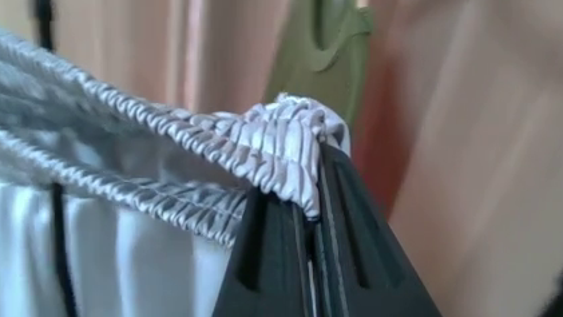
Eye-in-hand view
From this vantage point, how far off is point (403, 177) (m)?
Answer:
0.533 meters
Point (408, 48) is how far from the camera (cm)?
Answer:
45.4 centimeters
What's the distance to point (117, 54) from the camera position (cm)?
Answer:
71.3 centimeters
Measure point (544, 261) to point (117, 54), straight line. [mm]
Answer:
680 millimeters
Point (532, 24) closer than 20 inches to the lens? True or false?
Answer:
true
